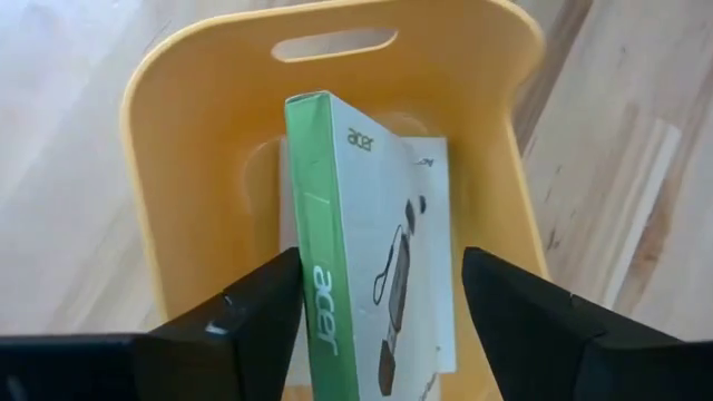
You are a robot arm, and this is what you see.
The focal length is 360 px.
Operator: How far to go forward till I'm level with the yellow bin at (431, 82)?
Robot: Looks like 8.0 centimeters.
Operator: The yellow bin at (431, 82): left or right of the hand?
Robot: Pretty sure it's right.
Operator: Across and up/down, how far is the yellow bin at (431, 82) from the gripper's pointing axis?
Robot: It's 2.3 centimeters to the right and 5.1 centimeters up in the gripper's frame.
